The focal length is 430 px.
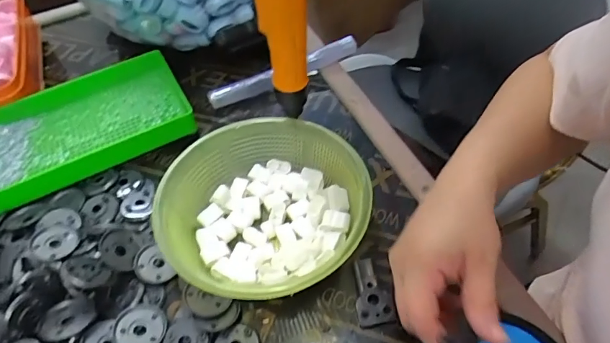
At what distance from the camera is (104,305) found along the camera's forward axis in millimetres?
397

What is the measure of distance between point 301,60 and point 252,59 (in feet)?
0.808

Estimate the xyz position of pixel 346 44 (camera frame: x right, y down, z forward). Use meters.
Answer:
(0.056, -0.170, 0.570)

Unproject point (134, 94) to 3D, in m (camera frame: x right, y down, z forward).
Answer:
(-0.225, -0.101, 0.569)

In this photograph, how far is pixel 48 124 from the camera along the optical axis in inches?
21.82

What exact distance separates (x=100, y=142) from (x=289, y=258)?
11.45 inches

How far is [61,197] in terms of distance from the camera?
47.1cm

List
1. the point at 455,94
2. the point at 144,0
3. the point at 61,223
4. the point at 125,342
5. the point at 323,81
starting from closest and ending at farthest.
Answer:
the point at 125,342, the point at 61,223, the point at 144,0, the point at 323,81, the point at 455,94

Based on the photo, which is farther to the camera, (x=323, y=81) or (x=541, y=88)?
(x=323, y=81)

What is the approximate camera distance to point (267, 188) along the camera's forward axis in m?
0.448

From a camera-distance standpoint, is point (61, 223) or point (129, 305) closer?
point (129, 305)

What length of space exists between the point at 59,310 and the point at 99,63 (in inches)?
15.97

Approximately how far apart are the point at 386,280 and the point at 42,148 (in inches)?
17.09

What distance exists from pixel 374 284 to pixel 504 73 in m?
0.569

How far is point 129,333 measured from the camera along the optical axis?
0.369 metres

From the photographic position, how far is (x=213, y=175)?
1.464 ft

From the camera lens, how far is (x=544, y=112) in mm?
350

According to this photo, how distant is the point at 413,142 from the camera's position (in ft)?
2.356

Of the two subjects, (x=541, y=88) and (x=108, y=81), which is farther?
(x=108, y=81)

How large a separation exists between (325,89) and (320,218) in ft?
0.700

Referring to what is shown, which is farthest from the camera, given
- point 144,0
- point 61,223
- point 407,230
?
point 144,0

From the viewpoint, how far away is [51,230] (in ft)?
1.390

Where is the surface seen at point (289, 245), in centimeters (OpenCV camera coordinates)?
(-1.4, 7.0, 40.2)
